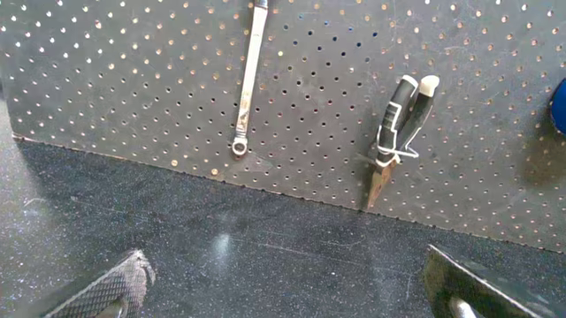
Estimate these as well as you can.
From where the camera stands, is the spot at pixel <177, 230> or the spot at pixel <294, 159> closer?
The spot at pixel <177, 230>

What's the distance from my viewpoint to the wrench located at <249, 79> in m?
0.307 meters

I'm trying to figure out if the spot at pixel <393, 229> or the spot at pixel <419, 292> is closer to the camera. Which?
The spot at pixel <419, 292>

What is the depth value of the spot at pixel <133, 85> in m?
0.327 meters

